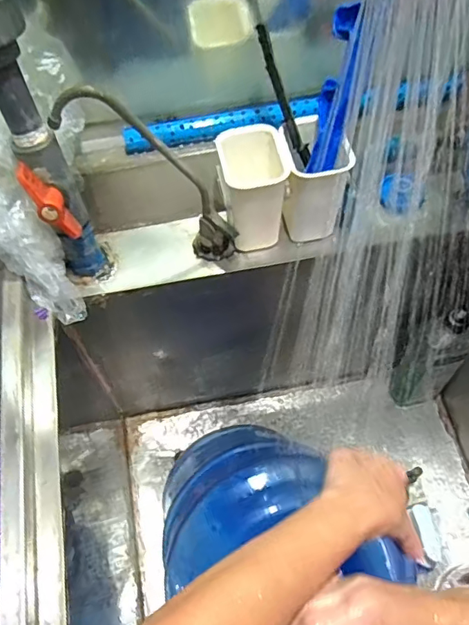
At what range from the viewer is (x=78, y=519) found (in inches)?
33.00

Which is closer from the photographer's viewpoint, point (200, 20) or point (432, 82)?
point (432, 82)

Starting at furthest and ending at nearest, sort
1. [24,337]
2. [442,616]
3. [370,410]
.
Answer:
[370,410] → [24,337] → [442,616]

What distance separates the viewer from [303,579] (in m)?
0.333

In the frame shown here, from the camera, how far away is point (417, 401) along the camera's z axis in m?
0.880

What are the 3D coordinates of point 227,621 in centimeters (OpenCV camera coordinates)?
(-0.5, 20.5, 29.1)

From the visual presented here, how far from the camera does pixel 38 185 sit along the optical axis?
52.5 cm

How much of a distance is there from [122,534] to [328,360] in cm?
48.3

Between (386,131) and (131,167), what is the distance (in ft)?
1.030

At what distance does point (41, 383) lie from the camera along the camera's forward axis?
0.546 metres

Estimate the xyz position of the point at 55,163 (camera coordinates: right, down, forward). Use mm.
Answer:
(-187, -147, 546)

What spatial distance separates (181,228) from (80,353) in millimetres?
225

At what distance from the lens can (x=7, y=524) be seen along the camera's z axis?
435 millimetres

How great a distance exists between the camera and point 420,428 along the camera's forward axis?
0.869 metres

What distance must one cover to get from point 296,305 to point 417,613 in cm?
61.0

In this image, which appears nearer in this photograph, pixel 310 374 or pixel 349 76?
pixel 349 76

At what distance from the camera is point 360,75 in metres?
0.619

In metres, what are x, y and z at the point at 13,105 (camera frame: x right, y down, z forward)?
(-0.207, -0.185, 0.499)

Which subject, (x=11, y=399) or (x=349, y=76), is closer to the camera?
(x=11, y=399)

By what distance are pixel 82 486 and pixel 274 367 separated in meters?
0.432

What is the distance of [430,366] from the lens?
80.9 cm

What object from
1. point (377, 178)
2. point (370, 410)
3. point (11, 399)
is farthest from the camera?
point (370, 410)

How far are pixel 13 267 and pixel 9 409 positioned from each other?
18.1 cm
